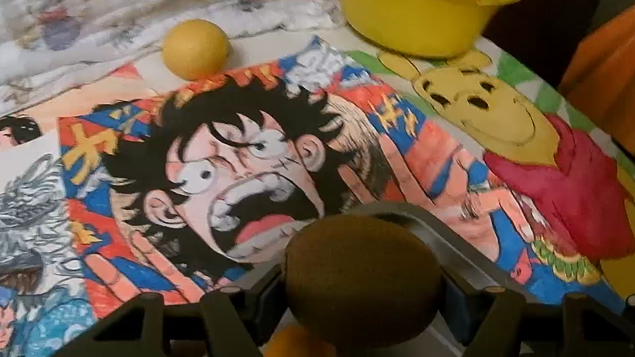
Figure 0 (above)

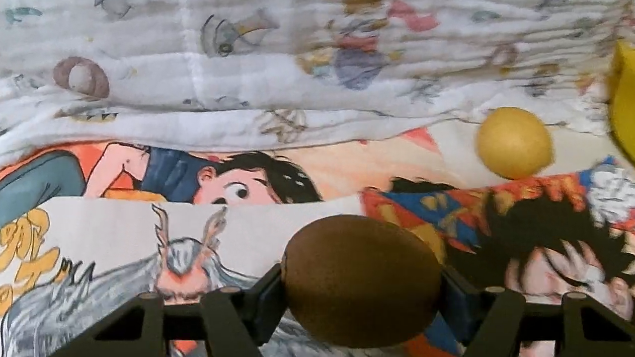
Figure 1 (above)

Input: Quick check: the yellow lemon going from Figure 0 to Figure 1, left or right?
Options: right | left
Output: right
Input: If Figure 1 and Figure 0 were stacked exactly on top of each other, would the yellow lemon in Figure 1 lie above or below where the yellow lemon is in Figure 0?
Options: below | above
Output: below
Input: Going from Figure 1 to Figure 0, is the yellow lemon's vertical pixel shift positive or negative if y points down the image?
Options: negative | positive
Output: negative
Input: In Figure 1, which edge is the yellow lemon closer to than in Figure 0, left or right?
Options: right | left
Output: right
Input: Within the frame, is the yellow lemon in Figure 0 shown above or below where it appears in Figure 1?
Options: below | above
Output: above
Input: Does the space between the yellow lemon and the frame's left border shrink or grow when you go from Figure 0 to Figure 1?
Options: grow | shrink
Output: grow
